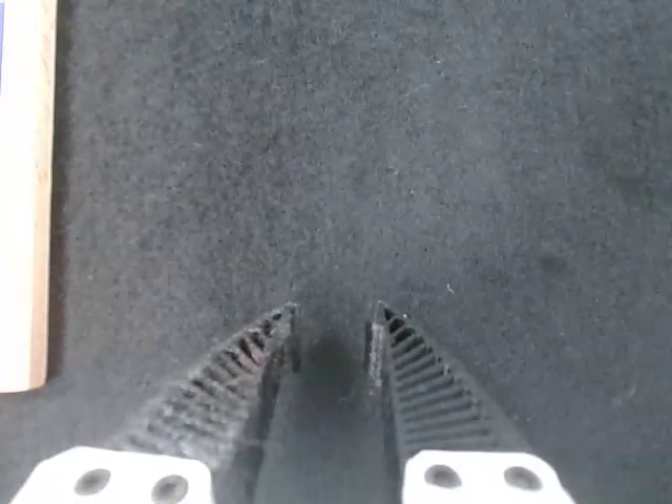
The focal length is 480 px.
Distance of the spot at (666, 62) from the lens? Round it. Use a full sentence. The depth of the spot at (666, 62) is 6 in.
What is the distance between the camera and the spot at (25, 100)? Round it. Use a full sentence. Seen from the camera, the spot at (25, 100) lies at a depth of 5 in.
How far do you reckon the spot at (25, 100) is from the spot at (454, 269)? Round it. Use a full sentence. The estimated distance from the spot at (454, 269) to the spot at (25, 100) is 5 in.
I want to know how far the spot at (233, 160) is from the camera. Round it. Use a full sentence. From the viewpoint of this photo, the spot at (233, 160) is 6 in away.
How distant is the spot at (666, 62) from the spot at (107, 329)? Round it. Use a full sentence. The spot at (107, 329) and the spot at (666, 62) sit about 7 in from each other.
